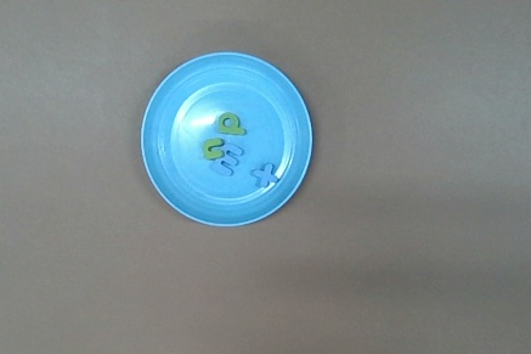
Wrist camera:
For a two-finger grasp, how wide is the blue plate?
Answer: 0.202 m
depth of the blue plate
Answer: 0.578 m
